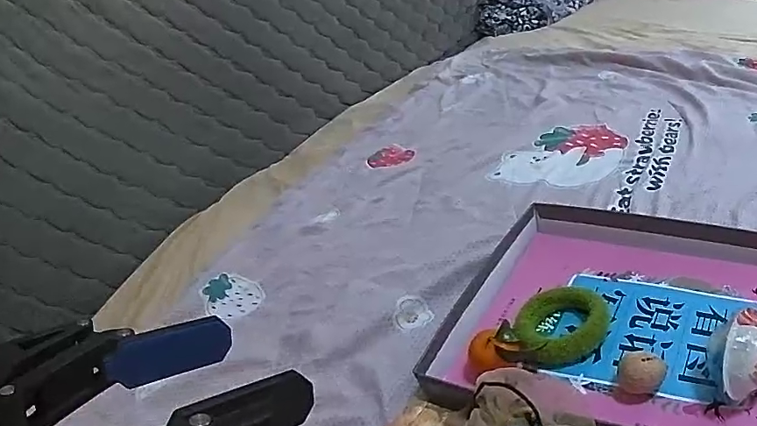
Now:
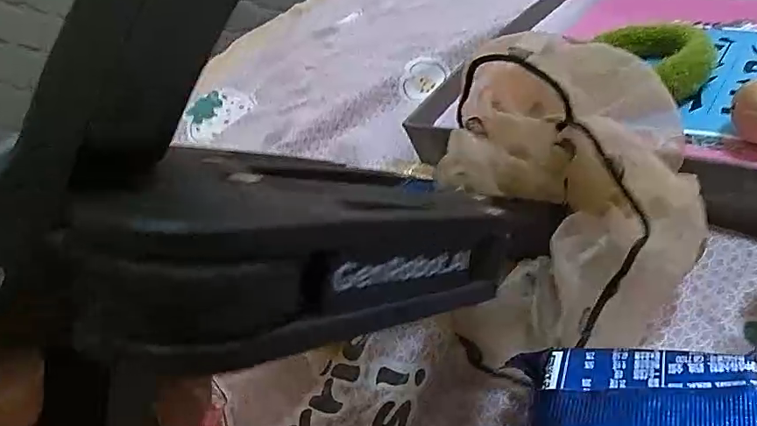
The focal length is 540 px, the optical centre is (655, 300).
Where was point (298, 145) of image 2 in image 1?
[323, 363]
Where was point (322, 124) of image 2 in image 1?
[341, 349]
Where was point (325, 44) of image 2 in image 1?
[314, 245]
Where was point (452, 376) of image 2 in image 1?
out of view
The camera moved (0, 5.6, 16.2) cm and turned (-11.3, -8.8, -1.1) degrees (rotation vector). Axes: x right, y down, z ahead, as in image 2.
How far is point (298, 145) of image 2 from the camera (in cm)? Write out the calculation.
Same point in image 1: (323, 363)
Lens distortion: too large to triangulate
Depth by eye ≈ 25.9 cm
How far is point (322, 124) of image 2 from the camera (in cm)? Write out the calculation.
Same point in image 1: (341, 349)
Lens distortion: too large to triangulate
Depth by eye ≈ 27.2 cm
